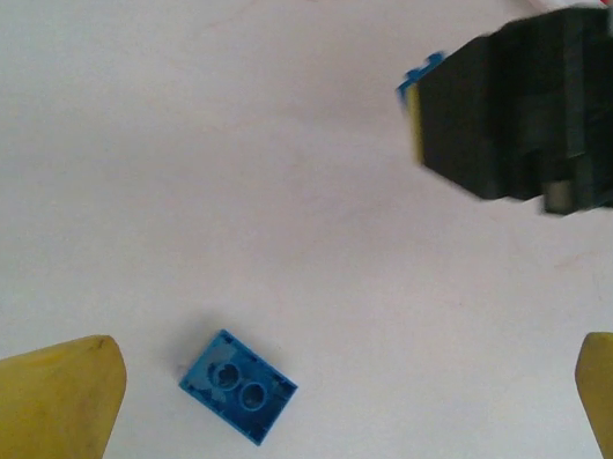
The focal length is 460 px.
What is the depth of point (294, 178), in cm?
28.2
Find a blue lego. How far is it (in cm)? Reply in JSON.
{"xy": [229, 379], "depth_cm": 21.7}
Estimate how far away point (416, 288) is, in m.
0.289
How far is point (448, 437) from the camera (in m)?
0.266
